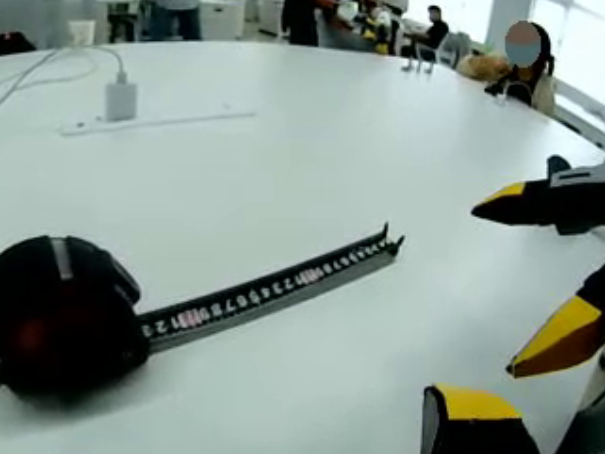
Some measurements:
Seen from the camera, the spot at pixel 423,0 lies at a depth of 582 centimetres.
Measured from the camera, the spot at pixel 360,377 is 26 centimetres away.
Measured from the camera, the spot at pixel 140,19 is 280 centimetres away.
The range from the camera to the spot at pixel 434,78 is 143 centimetres.
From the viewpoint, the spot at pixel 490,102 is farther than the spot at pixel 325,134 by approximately 74 centimetres.
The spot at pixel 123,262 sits 29 centimetres from the camera.
